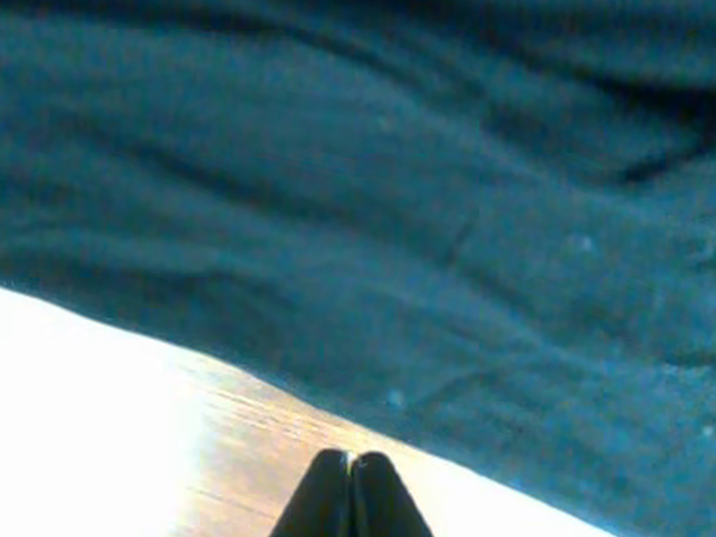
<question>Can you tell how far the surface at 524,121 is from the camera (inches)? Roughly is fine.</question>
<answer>Its depth is about 6 in.</answer>
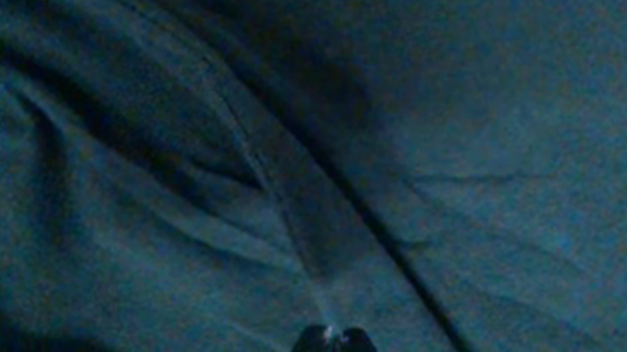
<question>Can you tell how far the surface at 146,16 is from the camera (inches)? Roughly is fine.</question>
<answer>Its depth is about 5 in.</answer>
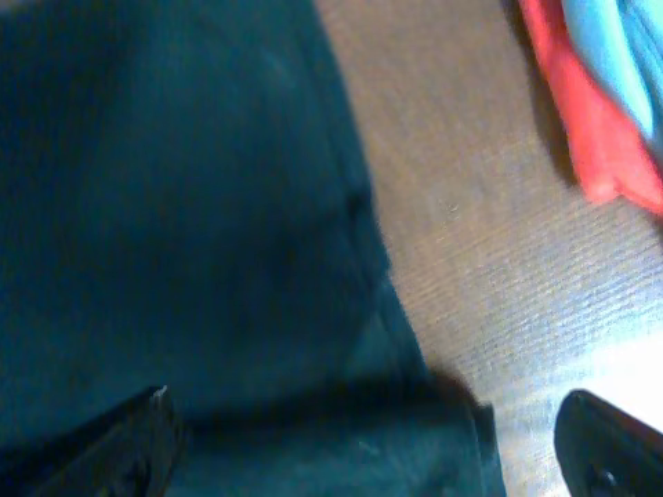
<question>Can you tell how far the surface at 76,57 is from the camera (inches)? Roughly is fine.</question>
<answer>Its depth is about 7 in.</answer>
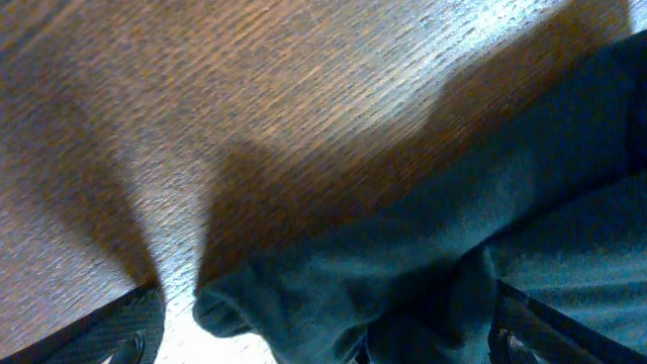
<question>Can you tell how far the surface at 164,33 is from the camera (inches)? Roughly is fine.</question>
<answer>Its depth is about 3 in.</answer>
